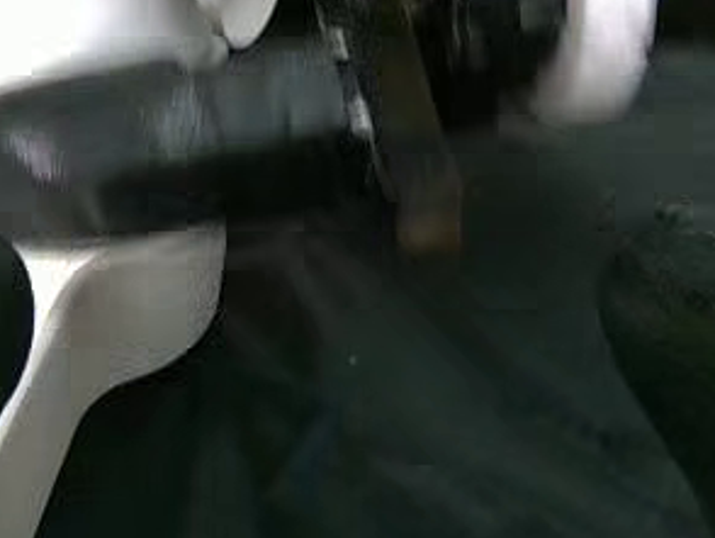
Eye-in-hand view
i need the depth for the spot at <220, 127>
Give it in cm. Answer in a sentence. The z-distance from the camera to the spot at <220, 127> is 12.6 cm.
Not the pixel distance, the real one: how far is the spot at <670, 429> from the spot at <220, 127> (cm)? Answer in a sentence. The spot at <670, 429> and the spot at <220, 127> sit about 6.4 cm from each other.
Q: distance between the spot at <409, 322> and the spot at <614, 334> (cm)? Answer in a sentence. The Euclidean distance from the spot at <409, 322> to the spot at <614, 334> measures 12.8 cm.
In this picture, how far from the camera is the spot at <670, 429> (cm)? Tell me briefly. The depth of the spot at <670, 429> is 9.5 cm.
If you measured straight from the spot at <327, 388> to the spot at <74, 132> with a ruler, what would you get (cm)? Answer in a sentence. The spot at <327, 388> and the spot at <74, 132> sit about 10.1 cm from each other.
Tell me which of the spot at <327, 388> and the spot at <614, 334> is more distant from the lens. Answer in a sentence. When the spot at <327, 388> and the spot at <614, 334> are compared by camera distance, the farther is the spot at <327, 388>.
